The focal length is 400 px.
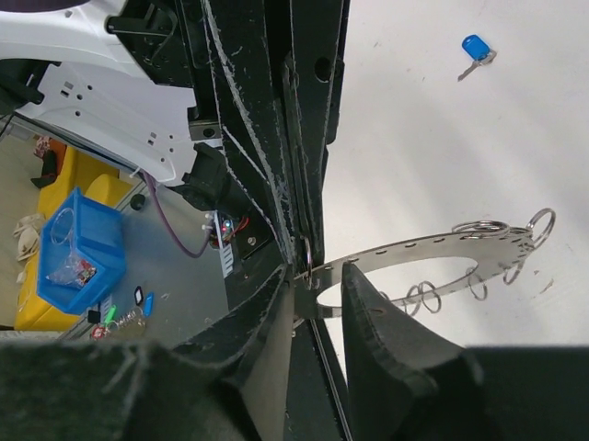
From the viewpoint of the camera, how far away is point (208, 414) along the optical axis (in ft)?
0.153

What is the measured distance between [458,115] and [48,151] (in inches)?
132.01

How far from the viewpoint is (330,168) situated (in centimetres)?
58.6

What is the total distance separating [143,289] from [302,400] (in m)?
0.462

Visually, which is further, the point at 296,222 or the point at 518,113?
the point at 518,113

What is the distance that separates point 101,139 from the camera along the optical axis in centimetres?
49.7

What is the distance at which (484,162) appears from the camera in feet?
1.412

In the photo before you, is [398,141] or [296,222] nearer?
[296,222]

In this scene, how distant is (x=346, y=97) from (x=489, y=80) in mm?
220

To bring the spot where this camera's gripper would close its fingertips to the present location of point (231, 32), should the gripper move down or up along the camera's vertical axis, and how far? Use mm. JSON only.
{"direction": "up", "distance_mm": 87}

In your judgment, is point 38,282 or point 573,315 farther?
point 38,282

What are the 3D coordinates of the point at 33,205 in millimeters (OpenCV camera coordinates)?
(-1892, -110, 3004)

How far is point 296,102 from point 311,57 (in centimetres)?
1.8

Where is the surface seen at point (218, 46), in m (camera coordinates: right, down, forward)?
(-0.027, -0.064, 0.148)

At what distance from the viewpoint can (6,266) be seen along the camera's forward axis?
2623 mm

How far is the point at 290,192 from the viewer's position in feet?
0.515

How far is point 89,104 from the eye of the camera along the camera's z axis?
471 mm

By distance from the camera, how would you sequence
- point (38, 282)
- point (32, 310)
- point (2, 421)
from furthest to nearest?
point (32, 310) → point (38, 282) → point (2, 421)

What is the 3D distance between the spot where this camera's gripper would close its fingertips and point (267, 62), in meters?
0.081

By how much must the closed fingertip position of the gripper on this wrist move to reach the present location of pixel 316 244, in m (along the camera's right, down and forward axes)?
(0.000, -0.009, 0.010)

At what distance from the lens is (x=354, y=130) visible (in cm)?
58.2

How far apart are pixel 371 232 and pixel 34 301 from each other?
250.0 cm

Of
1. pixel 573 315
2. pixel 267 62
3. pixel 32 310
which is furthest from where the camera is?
pixel 32 310

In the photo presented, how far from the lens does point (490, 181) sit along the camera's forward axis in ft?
1.367

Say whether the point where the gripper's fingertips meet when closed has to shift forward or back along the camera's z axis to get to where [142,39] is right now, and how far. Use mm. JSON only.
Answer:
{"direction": "forward", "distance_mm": 127}

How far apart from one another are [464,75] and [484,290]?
27.8 cm

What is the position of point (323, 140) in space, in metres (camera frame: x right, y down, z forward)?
(0.012, -0.032, 0.158)
